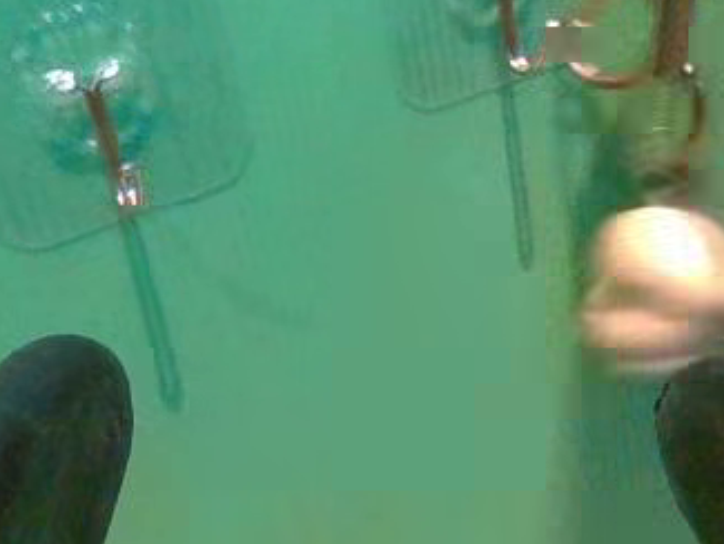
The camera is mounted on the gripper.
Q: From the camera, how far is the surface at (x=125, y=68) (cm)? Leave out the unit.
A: 17.1
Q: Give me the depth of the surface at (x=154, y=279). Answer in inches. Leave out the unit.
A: 7.3
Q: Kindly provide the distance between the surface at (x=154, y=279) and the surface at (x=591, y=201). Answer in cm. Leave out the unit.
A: 11.1
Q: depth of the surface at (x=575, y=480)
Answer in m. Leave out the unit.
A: 0.258
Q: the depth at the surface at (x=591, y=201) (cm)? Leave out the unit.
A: 22.9
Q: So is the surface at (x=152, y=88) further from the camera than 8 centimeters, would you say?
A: yes
